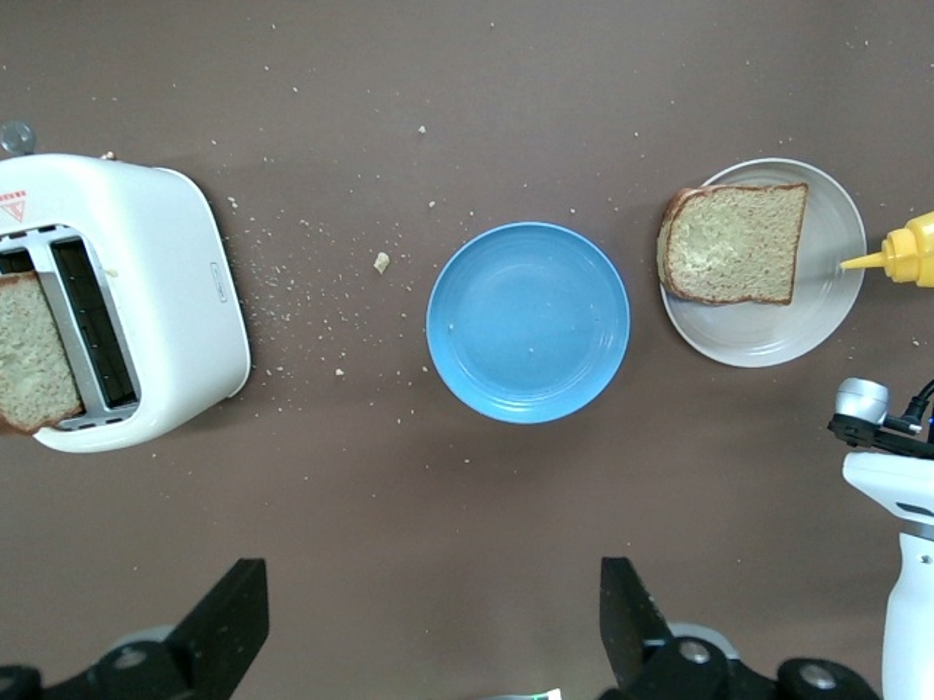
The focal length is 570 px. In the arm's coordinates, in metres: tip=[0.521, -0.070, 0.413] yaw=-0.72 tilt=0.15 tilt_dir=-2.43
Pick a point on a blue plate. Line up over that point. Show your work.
Blue plate: pixel (527, 327)
Going straight down, the gripper lands at: (470, 320)
Gap right in the picture ≈ 0.058 m
Gap up in the picture ≈ -0.008 m
Picture right, in the arm's axes = (cos(yaw), sin(yaw)) = (cos(-0.72), sin(-0.72)) = (0.752, -0.659)
Picture up, in the arm's axes = (-sin(yaw), cos(yaw)) = (0.659, 0.752)
Move = gap right * picture right + gap up * picture up = 0.058 * (0.752, -0.659) + (-0.008) * (0.659, 0.752) = (0.038, -0.044) m
Target = tip + move = (0.521, -0.070) + (0.038, -0.044) = (0.559, -0.114) m
Length of the move = sqrt(0.038^2 + (-0.044)^2) = 0.058 m
Already lined up (within 0.02 m)? 0.058 >= 0.02, so no
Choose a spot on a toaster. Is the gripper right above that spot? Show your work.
Toaster: pixel (118, 239)
Going straight down, the gripper lands at: (470, 320)
Gap right in the picture ≈ -0.246 m
Gap up in the picture ≈ 0.090 m
Picture right, in the arm's axes = (cos(yaw), sin(yaw)) = (cos(-0.72), sin(-0.72)) = (0.752, -0.659)
Picture up, in the arm's axes = (-sin(yaw), cos(yaw)) = (0.659, 0.752)
Move = gap right * picture right + gap up * picture up = -0.246 * (0.752, -0.659) + 0.090 * (0.659, 0.752) = (-0.126, 0.230) m
Target = tip + move = (0.521, -0.070) + (-0.126, 0.230) = (0.395, 0.160) m
Length of the move = sqrt((-0.126)^2 + 0.230^2) = 0.262 m
Lined up (within 0.02 m)? 0.262 >= 0.02, so no
